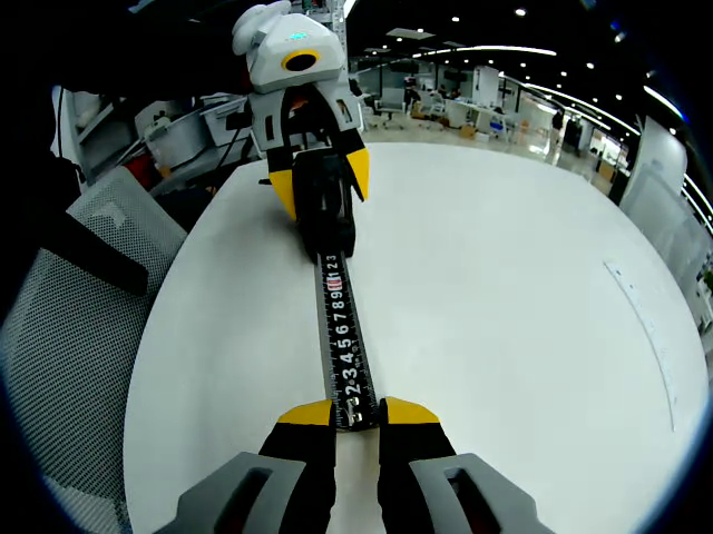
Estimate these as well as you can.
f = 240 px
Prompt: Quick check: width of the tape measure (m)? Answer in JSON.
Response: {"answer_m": 0.027}

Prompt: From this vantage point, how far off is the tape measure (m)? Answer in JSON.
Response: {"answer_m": 0.123}

